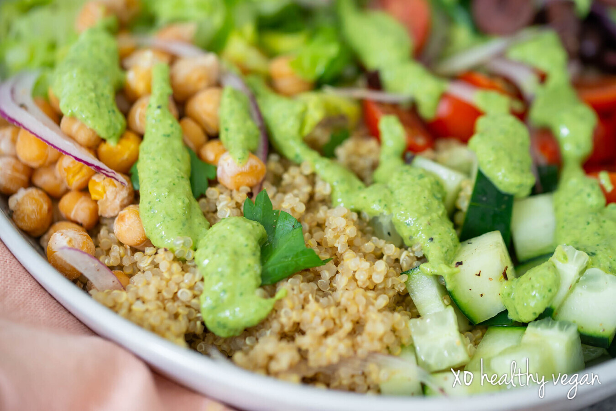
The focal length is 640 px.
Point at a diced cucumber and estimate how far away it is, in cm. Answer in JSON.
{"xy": [480, 277], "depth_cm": 13.9}
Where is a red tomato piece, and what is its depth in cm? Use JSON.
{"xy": [406, 121], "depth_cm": 18.6}
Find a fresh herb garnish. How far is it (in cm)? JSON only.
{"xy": [279, 241], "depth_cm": 13.8}
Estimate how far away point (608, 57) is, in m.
0.208
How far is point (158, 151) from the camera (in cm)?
14.6
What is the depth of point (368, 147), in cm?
17.5
